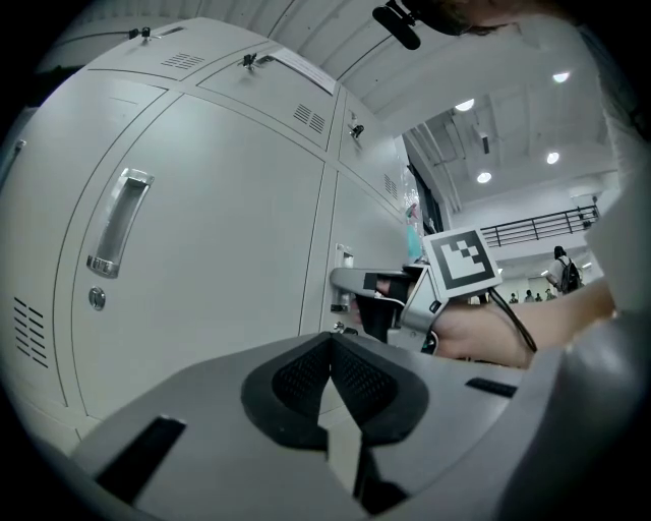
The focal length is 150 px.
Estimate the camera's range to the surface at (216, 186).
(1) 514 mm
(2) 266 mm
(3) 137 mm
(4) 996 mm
3

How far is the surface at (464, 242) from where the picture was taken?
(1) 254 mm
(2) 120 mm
2

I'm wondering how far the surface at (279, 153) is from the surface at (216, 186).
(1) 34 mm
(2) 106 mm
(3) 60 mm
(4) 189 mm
2

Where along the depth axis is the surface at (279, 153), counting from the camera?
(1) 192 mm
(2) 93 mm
1

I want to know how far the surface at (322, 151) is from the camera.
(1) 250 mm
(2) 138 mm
1

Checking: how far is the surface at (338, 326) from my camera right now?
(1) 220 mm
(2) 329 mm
1

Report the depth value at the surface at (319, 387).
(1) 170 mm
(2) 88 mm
2

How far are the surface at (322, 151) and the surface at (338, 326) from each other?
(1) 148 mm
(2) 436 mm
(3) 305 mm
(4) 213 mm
3

